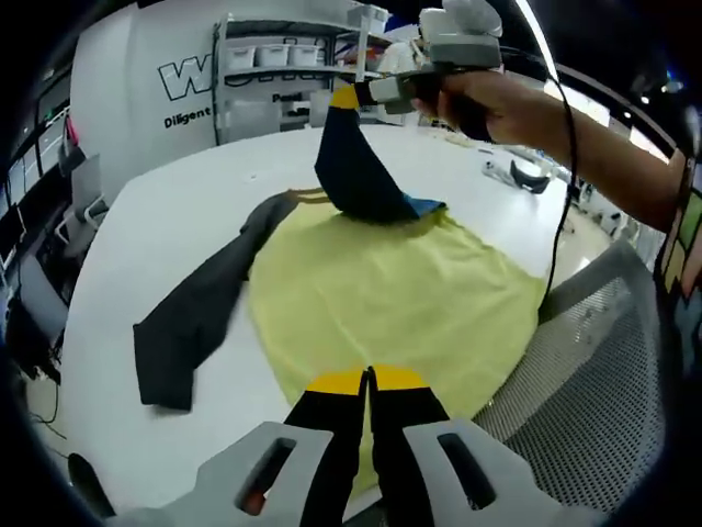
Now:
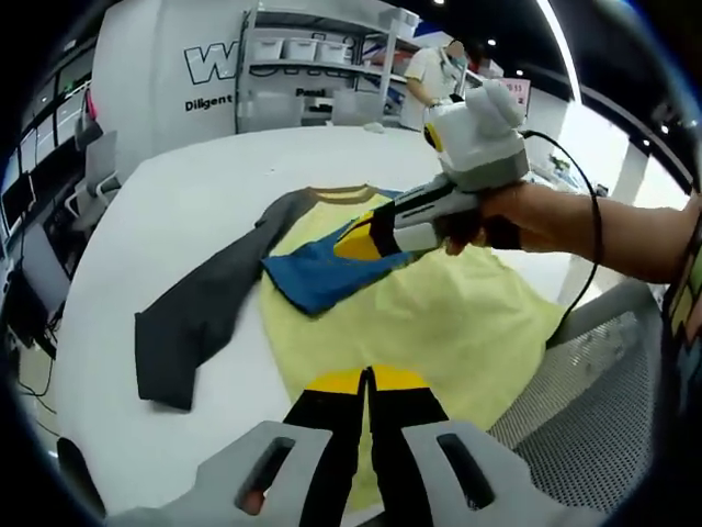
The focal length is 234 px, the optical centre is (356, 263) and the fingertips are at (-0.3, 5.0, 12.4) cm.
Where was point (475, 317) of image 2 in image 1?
[460, 297]
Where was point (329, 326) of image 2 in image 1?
[316, 320]
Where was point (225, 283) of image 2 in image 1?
[215, 289]
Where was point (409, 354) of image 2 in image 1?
[396, 340]
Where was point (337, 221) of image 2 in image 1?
[318, 219]
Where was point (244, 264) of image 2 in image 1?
[231, 269]
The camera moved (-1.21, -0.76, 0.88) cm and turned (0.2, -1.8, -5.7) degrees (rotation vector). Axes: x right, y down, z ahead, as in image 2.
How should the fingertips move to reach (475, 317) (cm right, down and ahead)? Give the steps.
In image 1: (460, 297)
Lens distortion: too large to triangulate
Estimated depth ≈ 24.2 cm
Right of the camera ≈ 13.9 cm
Down from the camera ≈ 6.3 cm
From the fingertips = (right, down, depth) - fingertips = (13.9, 6.3, 24.2) - (-0.3, 5.0, 12.4) = (14.2, 1.3, 11.8) cm
Between the fingers? no
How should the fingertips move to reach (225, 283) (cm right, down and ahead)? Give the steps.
In image 1: (215, 289)
Lens distortion: too large to triangulate
Estimated depth ≈ 22.4 cm
Right of the camera ≈ -14.2 cm
Down from the camera ≈ 2.2 cm
From the fingertips = (right, down, depth) - fingertips = (-14.2, 2.2, 22.4) - (-0.3, 5.0, 12.4) = (-13.9, -2.8, 10.0) cm
Between the fingers? no
